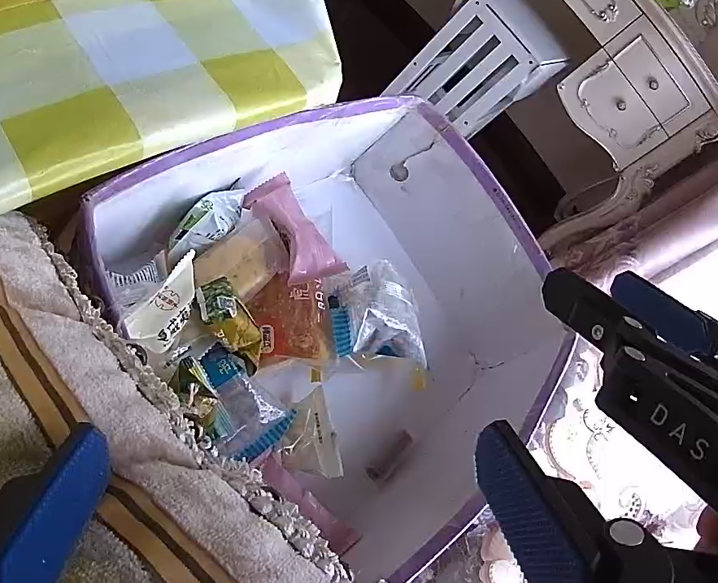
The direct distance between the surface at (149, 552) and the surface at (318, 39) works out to 12 in.
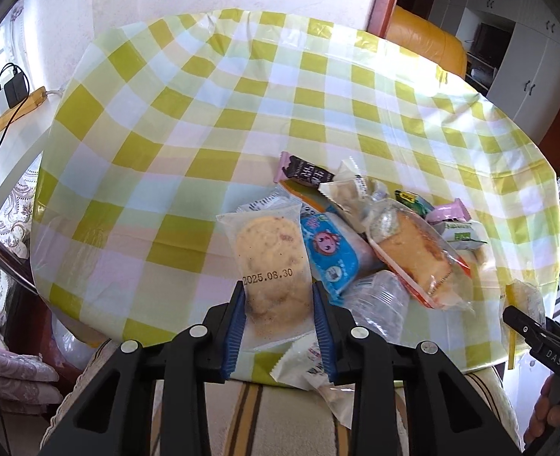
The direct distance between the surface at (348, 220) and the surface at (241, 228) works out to 5 in.
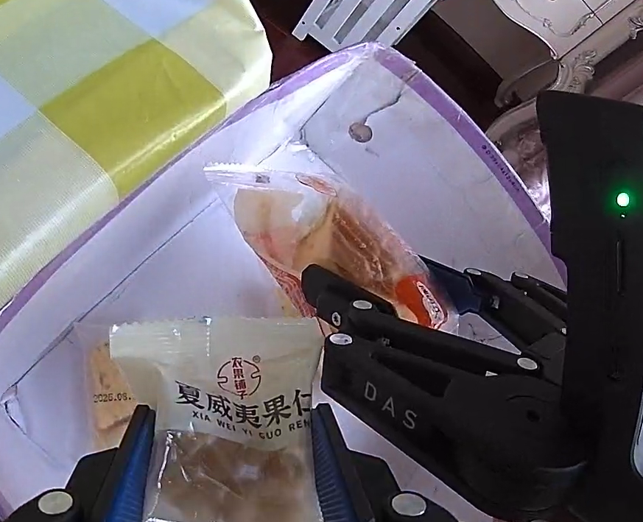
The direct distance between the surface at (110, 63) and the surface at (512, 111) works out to 52 in.
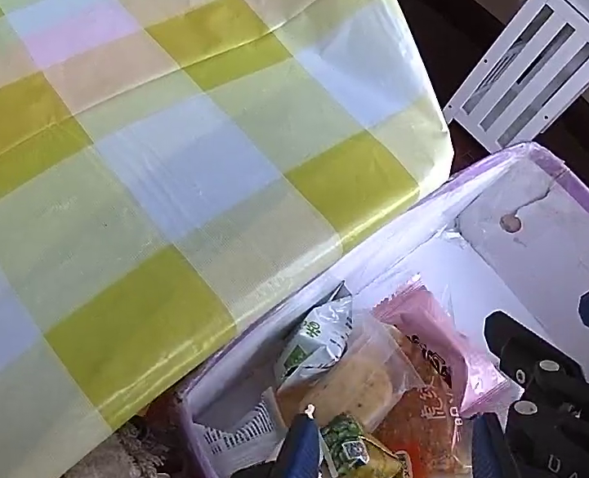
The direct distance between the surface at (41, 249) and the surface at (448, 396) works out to 9 in.
